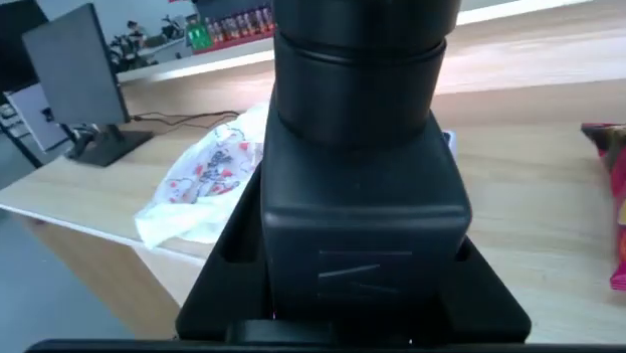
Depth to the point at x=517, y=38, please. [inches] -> That's 20.4 in.
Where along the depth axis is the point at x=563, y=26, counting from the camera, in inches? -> Its depth is about 19.1 in.
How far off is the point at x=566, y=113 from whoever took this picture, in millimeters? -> The point at x=566, y=113 sits about 474 mm away.
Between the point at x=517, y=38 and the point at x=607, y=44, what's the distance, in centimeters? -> Just about 11.4 cm.
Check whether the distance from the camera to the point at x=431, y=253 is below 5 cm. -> no
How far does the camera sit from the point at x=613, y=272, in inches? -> Somewhere near 10.8 in.
